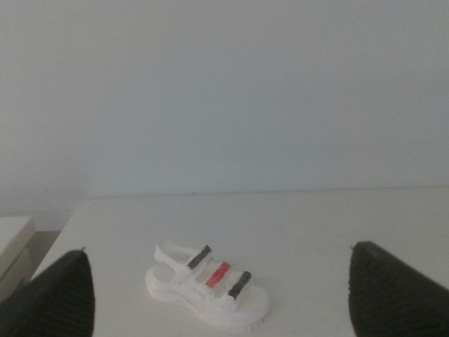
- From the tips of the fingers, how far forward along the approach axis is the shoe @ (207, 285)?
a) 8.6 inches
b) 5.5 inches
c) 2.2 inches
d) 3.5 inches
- a) 8.6 inches
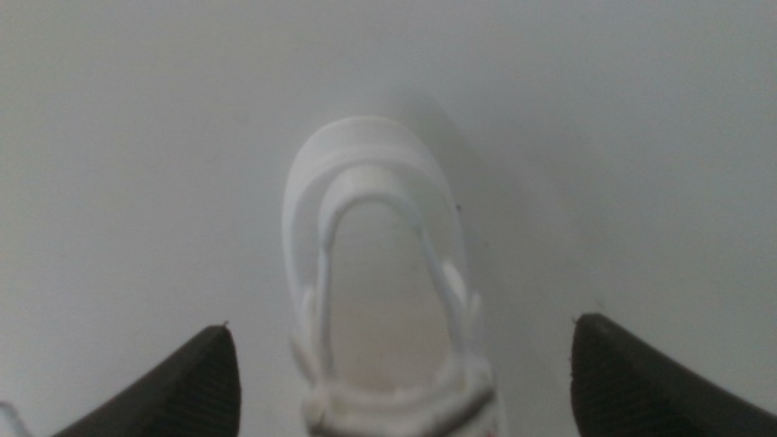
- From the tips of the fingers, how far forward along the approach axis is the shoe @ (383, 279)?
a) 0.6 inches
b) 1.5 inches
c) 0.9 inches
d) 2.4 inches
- b) 1.5 inches
